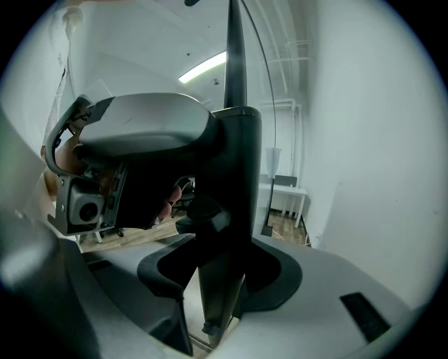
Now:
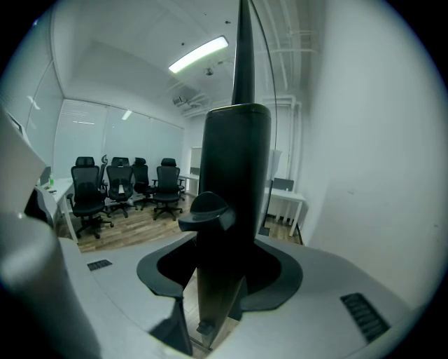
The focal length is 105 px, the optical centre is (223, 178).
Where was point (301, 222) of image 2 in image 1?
[305, 215]
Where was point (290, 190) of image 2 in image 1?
[294, 186]
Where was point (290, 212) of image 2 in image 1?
[295, 206]
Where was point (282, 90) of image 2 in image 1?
[282, 95]
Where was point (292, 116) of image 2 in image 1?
[293, 118]
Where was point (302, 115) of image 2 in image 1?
[303, 116]
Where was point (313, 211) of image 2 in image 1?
[316, 204]
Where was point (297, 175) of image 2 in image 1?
[300, 172]
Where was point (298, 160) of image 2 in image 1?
[300, 159]
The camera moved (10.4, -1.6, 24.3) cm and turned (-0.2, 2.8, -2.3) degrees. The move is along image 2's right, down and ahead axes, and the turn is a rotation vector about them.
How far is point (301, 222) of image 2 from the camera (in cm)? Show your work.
Match in image 1: (305, 215)
Lens distortion: too large to triangulate
Depth by eye: about 172.1 cm
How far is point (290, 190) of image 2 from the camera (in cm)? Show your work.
Match in image 1: (294, 186)
Lens distortion: too large to triangulate
Depth by eye: about 210.8 cm
